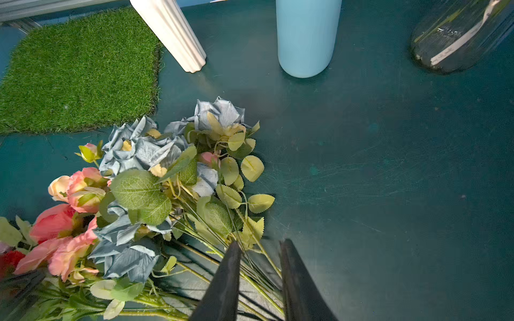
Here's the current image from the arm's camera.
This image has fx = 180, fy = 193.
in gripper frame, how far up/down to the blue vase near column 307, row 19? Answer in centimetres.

up by 12.7 cm

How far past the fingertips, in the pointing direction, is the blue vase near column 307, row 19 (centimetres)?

22.2 cm

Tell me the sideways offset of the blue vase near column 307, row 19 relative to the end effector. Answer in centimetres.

right by 6.5 cm

